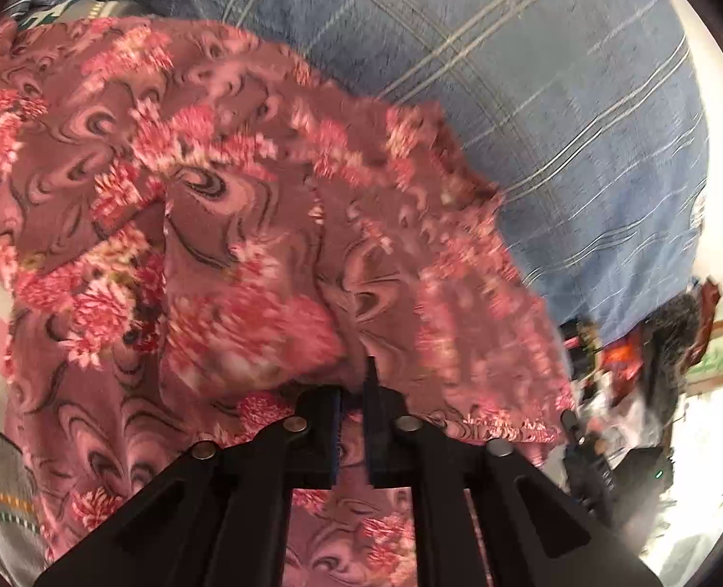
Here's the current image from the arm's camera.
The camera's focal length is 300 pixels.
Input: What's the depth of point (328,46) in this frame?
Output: Around 147 mm.
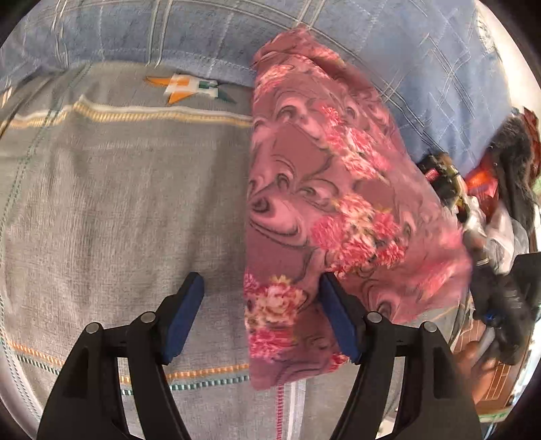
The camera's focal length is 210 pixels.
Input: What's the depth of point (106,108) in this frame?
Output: Around 124 mm.
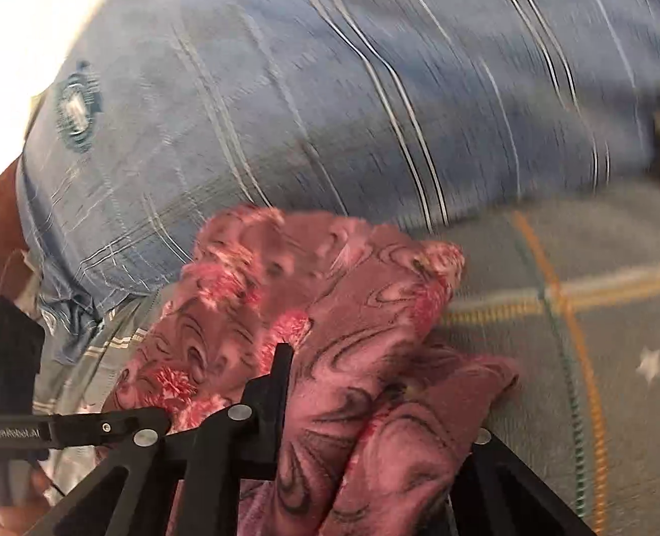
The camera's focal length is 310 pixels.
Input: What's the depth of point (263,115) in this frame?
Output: Around 236 mm.
